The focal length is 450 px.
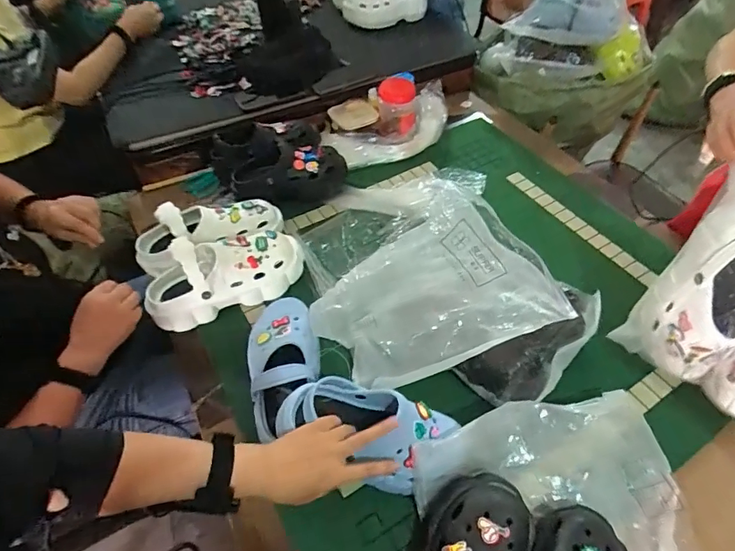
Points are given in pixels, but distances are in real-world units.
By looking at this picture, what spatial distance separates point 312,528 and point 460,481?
0.206 meters

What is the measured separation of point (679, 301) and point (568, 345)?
160 mm

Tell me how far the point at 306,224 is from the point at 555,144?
0.745m

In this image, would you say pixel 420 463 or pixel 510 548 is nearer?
pixel 510 548

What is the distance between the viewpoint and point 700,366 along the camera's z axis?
1.978 feet

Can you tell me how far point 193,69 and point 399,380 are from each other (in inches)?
35.16

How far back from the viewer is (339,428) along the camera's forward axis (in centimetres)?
52.6

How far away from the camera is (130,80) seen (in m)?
1.141

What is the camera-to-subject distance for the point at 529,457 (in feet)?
2.001

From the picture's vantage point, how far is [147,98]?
1.138m

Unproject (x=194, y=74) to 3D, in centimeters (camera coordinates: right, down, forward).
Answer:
(-40.3, -47.1, 107.7)

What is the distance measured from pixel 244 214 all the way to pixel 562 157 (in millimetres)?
928

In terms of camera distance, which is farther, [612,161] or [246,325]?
[612,161]

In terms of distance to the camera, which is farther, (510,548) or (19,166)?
(19,166)

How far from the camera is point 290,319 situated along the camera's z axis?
70.4cm

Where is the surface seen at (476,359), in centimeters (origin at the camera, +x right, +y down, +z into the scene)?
(15.7, 12.0, 63.9)

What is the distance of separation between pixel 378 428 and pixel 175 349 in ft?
1.457

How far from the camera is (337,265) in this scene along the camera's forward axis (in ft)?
2.966

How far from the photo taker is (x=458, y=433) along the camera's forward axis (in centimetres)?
57.2

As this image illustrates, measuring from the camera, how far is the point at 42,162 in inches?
49.10

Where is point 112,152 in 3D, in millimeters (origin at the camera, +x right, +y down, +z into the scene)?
(-662, -319, 1207)

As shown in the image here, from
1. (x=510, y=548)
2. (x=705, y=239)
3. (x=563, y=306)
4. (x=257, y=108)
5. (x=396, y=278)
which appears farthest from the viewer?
(x=257, y=108)

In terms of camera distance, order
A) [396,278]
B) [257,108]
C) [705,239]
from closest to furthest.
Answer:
[705,239], [396,278], [257,108]
